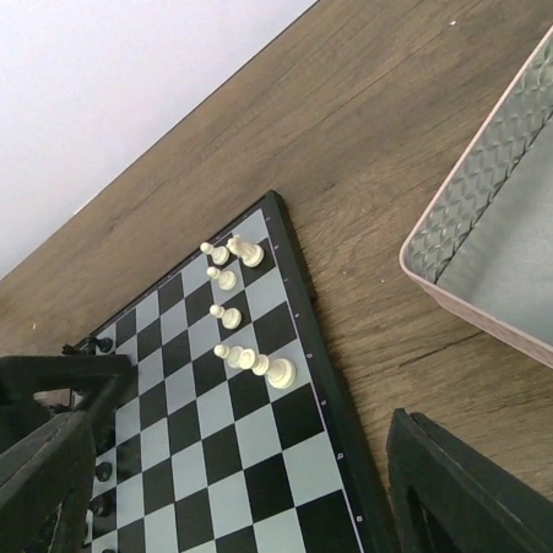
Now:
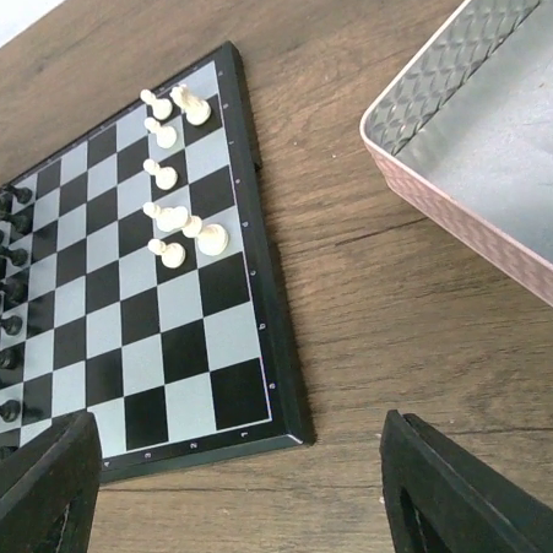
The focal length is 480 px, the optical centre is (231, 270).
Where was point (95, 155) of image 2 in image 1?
[165, 302]
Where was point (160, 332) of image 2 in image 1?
[242, 469]
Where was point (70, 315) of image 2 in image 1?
[156, 458]
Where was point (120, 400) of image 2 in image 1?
[212, 543]
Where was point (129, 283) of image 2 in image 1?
[208, 422]
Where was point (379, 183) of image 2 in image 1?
[430, 302]
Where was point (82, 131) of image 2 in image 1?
[152, 281]
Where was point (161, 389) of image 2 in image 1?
[250, 529]
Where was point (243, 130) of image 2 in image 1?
[295, 267]
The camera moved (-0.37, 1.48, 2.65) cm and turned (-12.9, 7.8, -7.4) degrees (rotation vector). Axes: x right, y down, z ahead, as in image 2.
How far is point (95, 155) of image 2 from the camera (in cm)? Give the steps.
In image 1: (165, 302)
Lens distortion: small
With the camera's turn undone = (165, 302) rotated by (12.9, -7.8, 7.4) degrees = (99, 179)
Disparity in y = 179 - 155 = 24 px
Pixels from centre = 179 - 270 = -91 px
Depth = (focal length × move down - pixels from centre × move ahead) / disparity = (480 × 1.48 - (-91) × 2.65) / 24 = (710.4 - (-241.15)) / 24 = 951.55 / 24 = 39.6 cm
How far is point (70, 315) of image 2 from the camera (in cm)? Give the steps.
In image 1: (156, 458)
Lens distortion: small
With the camera's turn undone = (156, 458) rotated by (12.9, -7.8, 7.4) degrees = (77, 331)
Disparity in y = 331 - 315 = 16 px
Pixels from centre = 331 - 270 = 61 px
Depth = (focal length × move down - pixels from centre × move ahead) / disparity = (480 × 1.48 - 61 × 2.65) / 16 = (710.4 - 161.65) / 16 = 548.75 / 16 = 34.3 cm
